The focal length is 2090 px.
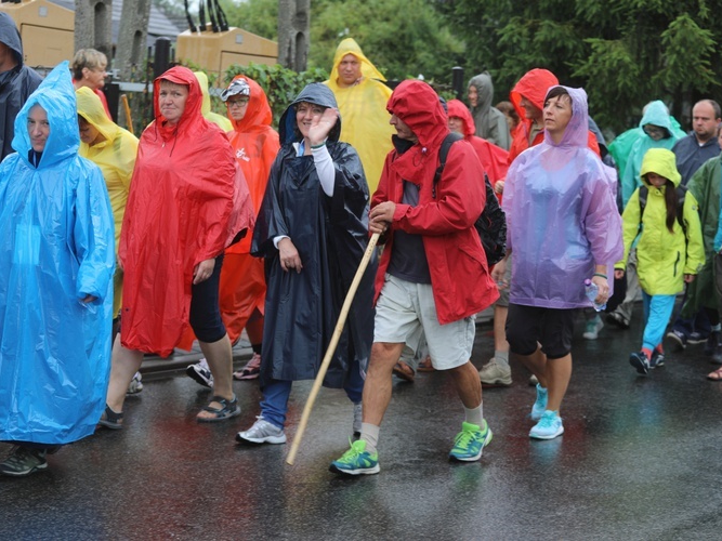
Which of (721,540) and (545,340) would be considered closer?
(721,540)

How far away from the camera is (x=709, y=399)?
1367cm

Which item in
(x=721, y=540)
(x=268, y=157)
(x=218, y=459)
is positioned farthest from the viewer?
(x=268, y=157)

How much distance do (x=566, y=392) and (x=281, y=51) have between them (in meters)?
13.5

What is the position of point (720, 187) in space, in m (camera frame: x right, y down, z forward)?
(2.69, -0.62, 15.63)

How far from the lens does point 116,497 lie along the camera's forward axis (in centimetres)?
942

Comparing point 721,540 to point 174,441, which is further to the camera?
point 174,441

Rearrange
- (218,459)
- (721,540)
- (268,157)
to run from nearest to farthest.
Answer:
1. (721,540)
2. (218,459)
3. (268,157)

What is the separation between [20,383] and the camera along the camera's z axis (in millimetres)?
9604

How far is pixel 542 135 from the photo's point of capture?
43.7 feet

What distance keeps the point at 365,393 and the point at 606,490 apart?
1265mm

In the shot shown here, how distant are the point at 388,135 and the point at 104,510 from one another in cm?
808

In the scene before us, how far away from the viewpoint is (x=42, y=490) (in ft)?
31.2

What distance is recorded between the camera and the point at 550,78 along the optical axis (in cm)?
1275

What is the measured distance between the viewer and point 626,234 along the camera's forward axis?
613 inches

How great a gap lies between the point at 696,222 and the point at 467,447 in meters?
5.18

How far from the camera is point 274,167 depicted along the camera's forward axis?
11165 millimetres

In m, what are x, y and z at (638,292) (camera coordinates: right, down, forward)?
(2.84, 0.23, 21.37)

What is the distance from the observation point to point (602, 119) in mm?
29002

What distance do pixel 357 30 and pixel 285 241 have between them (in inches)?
1556

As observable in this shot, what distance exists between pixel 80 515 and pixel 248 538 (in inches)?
32.6

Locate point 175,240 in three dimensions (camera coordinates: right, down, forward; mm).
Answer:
(-1006, -162, 11349)

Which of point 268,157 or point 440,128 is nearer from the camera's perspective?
point 440,128
